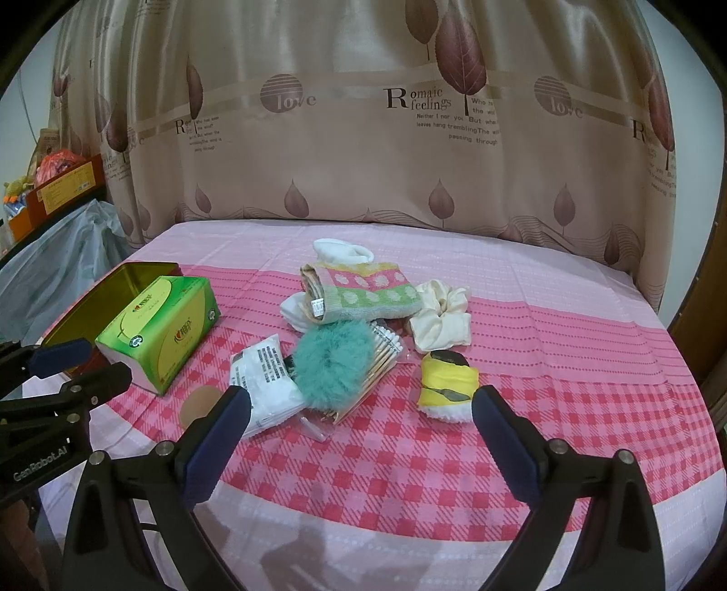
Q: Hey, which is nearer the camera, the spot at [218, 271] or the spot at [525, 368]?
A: The spot at [525, 368] is the nearer one.
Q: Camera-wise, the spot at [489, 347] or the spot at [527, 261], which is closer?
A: The spot at [489, 347] is in front.
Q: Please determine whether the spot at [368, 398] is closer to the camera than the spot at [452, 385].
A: no
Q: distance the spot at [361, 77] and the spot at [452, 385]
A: 49.2 cm or so.
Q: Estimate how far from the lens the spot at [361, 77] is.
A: Roughly 36.4 cm.
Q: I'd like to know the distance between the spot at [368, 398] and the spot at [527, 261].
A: Best guess: 38.2 cm.
